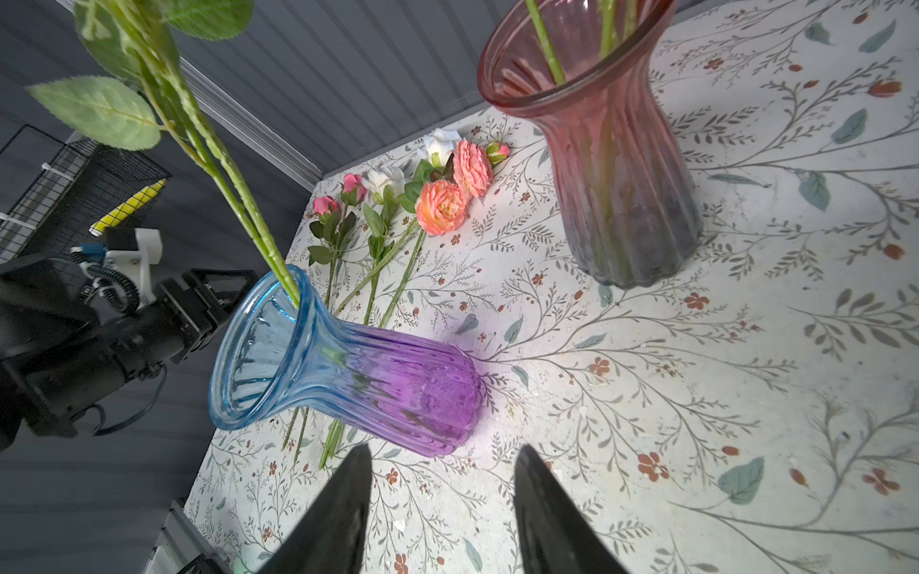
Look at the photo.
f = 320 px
Q1. If the red vase is towed to the left on screen, is it being pulled toward the pink rose located at x=442, y=202?
A1. yes

Q2. Would someone who claims the red vase lies right of the image centre be mistaken?
A2. no

Q3. With view-space z negative in front of the camera, would the red vase or the pink rose located at x=442, y=202 have a z of smaller magnitude? Answer the red vase or the pink rose located at x=442, y=202.
A3. the red vase

